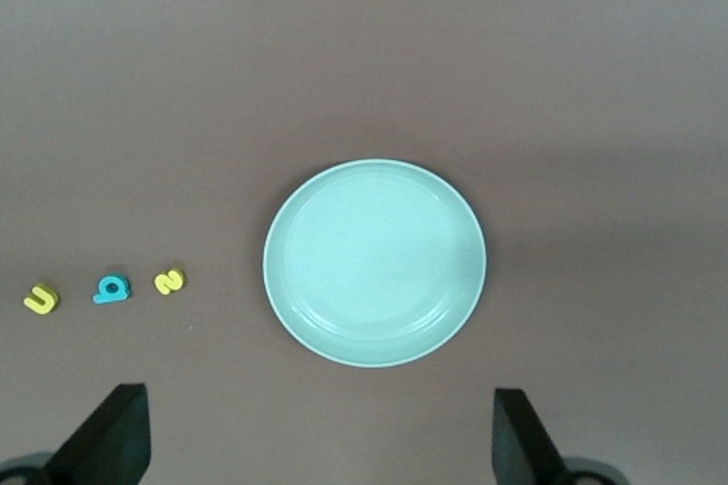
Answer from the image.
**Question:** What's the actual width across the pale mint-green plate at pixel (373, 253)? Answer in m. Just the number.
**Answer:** 0.196

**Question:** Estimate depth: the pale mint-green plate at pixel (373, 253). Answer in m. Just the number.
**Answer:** 0.547

